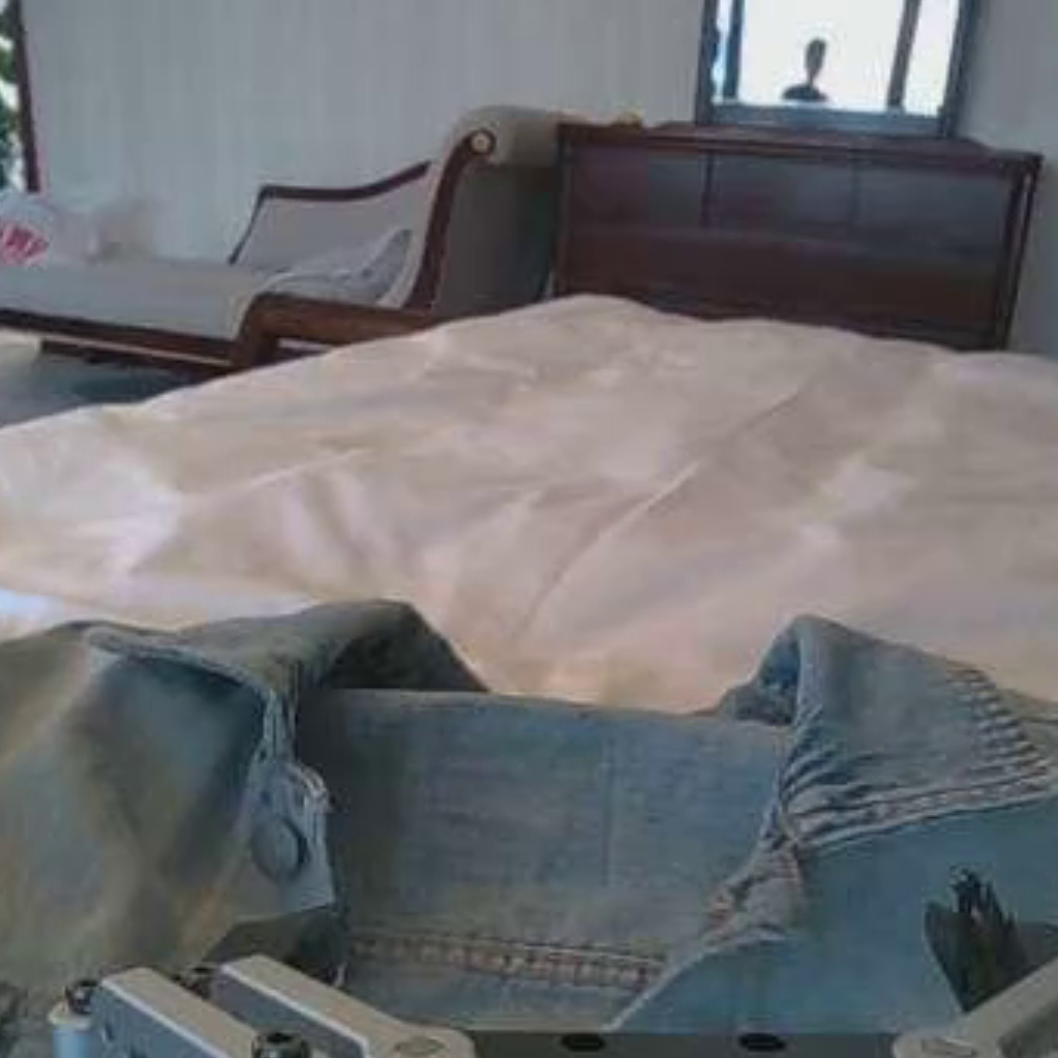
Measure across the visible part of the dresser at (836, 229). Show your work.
Real size ~ 112.8 cm
Edges: (564, 194), (1022, 253)
Size in the image = sqrt((1022 - 564)**2 + (253 - 194)**2) = 462 px
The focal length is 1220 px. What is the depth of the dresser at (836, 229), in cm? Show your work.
Depth = focal length * real size / size in the image = 1220 * 112.8 / 462 = 297.9 cm
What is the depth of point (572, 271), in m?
3.155
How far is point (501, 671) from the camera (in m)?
0.550
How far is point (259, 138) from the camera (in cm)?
385.0
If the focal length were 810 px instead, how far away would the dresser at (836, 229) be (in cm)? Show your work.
Depth = focal length * real size / size in the image = 810 * 112.8 / 462 = 197.8 cm
